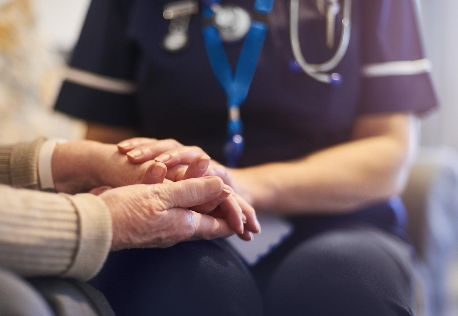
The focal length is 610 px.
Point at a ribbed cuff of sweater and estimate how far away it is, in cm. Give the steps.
Position in the image: (90, 235)
Endpoints: (87, 279), (94, 195)
Size in pixels = √((94 − 87)² + (279 − 195)²) = 84 px
Real size ≈ 7.7 cm
Distance from the camera = focal length × real size / size in pixels = 610 × 7.7 / 84 = 55.9 cm
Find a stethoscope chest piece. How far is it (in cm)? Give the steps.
Position in the image: (231, 22)
Endpoints: (217, 5), (244, 36)
Size in pixels = √((244 − 217)² + (36 − 5)²) = 41 px
Real size ≈ 5.6 cm
Distance from the camera = focal length × real size / size in pixels = 610 × 5.6 / 41 = 83.3 cm
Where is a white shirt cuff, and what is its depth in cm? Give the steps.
Position in the image: (47, 163)
Endpoints: (43, 189), (51, 138)
Size in pixels = √((51 − 43)² + (189 − 138)²) = 52 px
Real size ≈ 5.9 cm
Distance from the camera = focal length × real size / size in pixels = 610 × 5.9 / 52 = 69.2 cm
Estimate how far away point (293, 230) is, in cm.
82.0
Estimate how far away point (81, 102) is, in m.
0.930
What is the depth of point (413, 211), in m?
1.130
